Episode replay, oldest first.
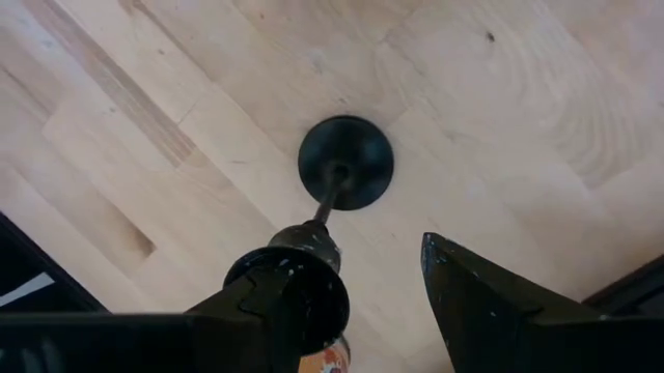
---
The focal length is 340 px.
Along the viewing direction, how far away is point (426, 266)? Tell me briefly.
From the lens, point (426, 266) is about 99 mm away.
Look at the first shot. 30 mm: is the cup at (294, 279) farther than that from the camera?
yep
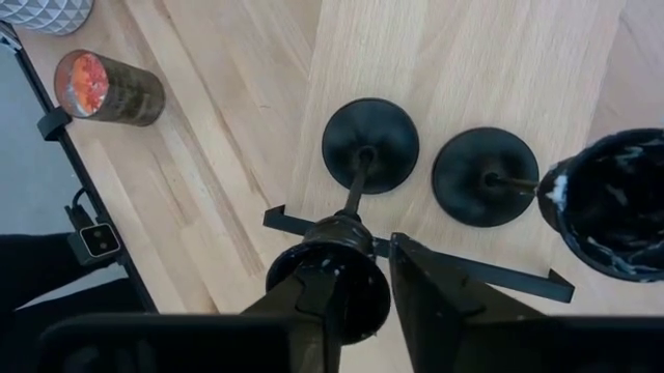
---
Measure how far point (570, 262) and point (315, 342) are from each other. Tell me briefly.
The Euclidean distance from point (570, 262) to point (315, 342) measures 406 mm.
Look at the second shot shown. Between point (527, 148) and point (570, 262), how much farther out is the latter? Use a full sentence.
Along the viewing axis, point (570, 262) lies beyond point (527, 148) by 140 mm.
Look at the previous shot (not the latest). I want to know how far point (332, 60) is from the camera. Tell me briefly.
Looking through the camera, point (332, 60) is about 231 mm away.
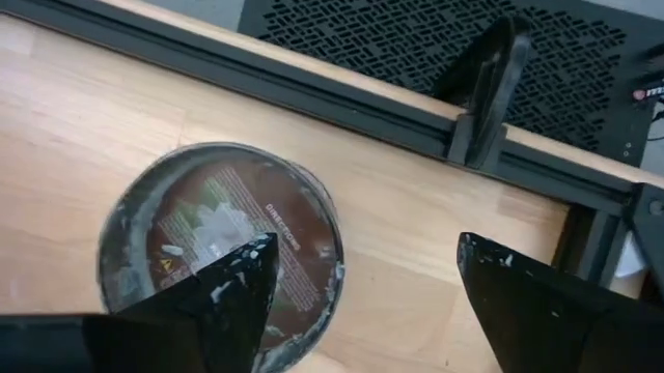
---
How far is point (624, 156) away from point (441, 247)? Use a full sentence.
Taking depth into account, point (624, 156) and point (441, 247) are 444 mm apart.
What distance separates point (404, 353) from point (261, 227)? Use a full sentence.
Taking depth into account, point (404, 353) and point (261, 227) are 108 mm apart.
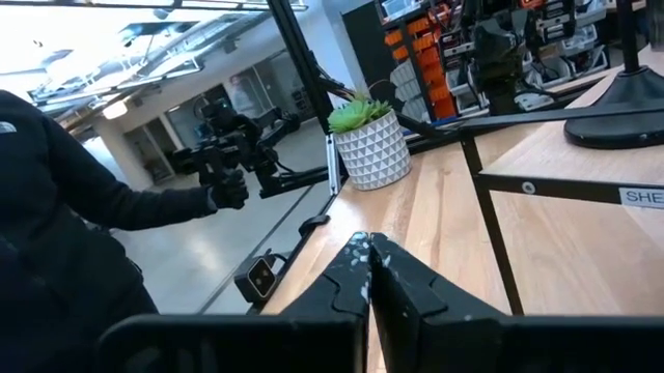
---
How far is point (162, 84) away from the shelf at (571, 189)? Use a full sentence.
Measured point to point, point (162, 84) and the shelf at (571, 189) are 5511 mm apart.
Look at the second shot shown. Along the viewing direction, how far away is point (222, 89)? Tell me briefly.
Point (222, 89) appears at a camera distance of 432 mm.
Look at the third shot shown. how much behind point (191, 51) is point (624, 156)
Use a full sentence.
The difference in camera distance, point (624, 156) minus point (191, 51), is 289 mm.
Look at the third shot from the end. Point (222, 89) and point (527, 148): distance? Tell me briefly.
The distance of point (222, 89) from point (527, 148) is about 360 mm.
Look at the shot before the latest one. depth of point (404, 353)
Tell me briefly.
The camera is separated from point (404, 353) by 191 mm.
